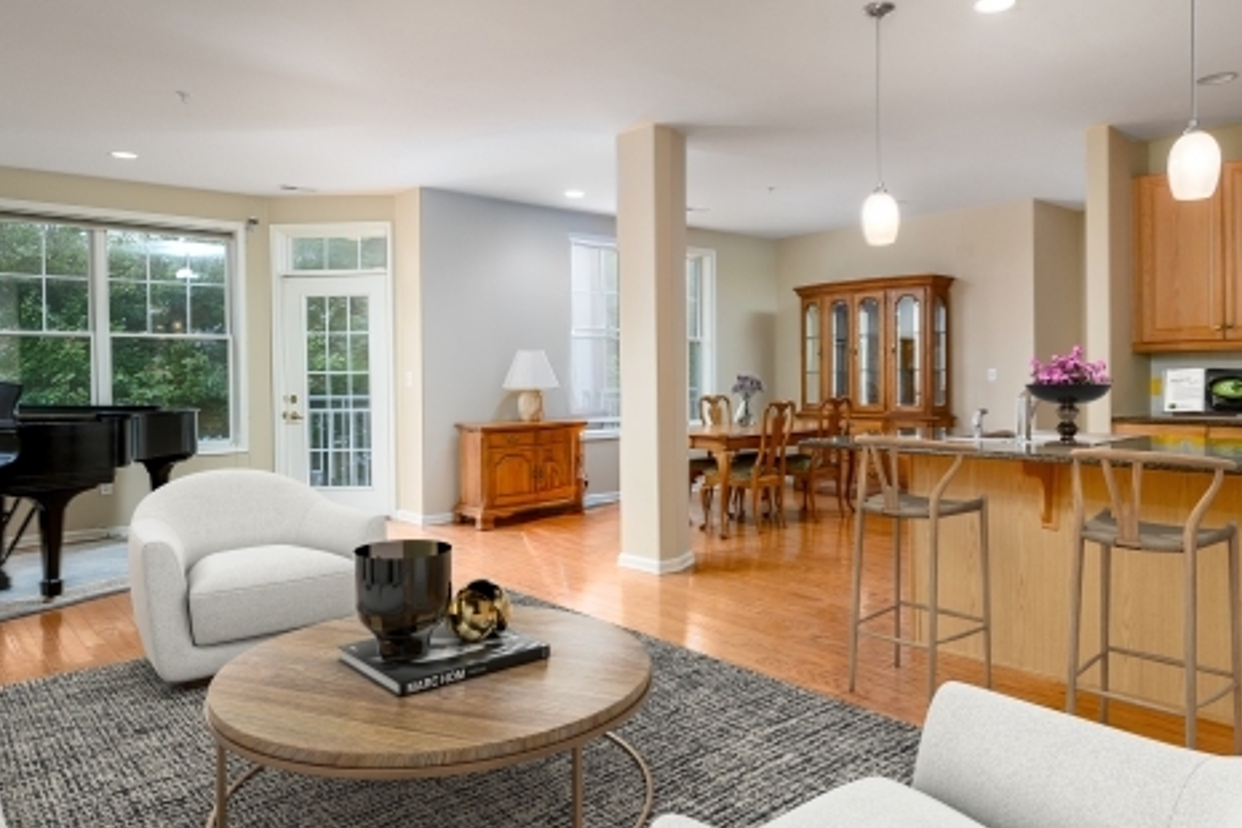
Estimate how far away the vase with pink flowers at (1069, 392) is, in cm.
335.4
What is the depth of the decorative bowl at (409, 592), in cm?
231.2
